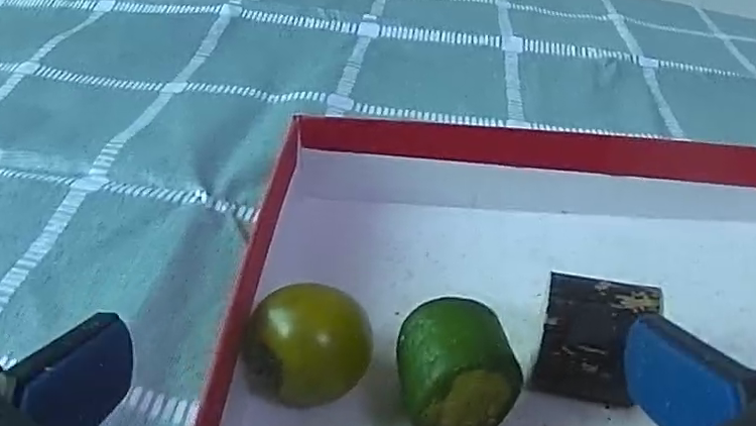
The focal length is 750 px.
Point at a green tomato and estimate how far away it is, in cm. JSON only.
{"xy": [308, 338], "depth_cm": 19.2}
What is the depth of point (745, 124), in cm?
40.2
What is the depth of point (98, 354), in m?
0.117
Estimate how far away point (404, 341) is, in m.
0.195
